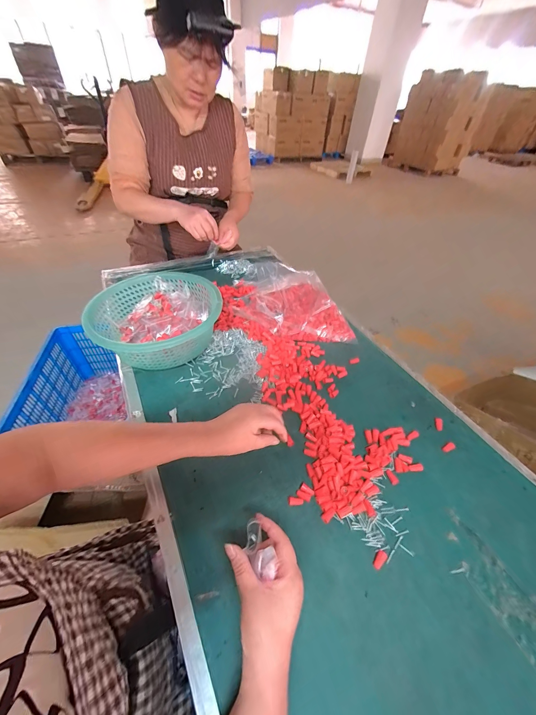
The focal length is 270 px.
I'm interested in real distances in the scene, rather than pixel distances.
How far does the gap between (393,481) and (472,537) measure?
0.406 feet

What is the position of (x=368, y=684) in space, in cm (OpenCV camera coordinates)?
(10.9, 35.7, 29.2)

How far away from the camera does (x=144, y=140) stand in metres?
0.834

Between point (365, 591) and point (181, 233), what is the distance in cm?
109.4

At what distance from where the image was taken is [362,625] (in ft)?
1.069

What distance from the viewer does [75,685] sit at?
187 mm

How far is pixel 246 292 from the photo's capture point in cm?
81.3

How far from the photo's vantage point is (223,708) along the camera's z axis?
0.266m

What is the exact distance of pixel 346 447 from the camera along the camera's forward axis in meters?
0.474

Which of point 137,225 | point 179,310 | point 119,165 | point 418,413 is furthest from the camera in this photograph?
point 137,225

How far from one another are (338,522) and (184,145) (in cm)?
116.3

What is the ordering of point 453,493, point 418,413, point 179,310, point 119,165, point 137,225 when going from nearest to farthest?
point 453,493, point 418,413, point 179,310, point 119,165, point 137,225

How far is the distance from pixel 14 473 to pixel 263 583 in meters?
0.285

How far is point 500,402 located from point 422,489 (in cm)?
97.7

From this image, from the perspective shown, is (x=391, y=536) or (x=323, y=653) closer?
(x=323, y=653)

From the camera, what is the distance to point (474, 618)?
0.338 meters

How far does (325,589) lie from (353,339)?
0.526 meters

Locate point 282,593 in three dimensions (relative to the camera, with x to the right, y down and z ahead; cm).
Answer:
(1.5, 24.5, 27.9)

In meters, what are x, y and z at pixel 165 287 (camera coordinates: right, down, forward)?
(-0.263, -0.180, 0.687)

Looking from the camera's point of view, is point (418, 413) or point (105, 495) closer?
point (418, 413)

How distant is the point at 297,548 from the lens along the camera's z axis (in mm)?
375

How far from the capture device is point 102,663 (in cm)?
22.3

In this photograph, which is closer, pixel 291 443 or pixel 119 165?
pixel 291 443
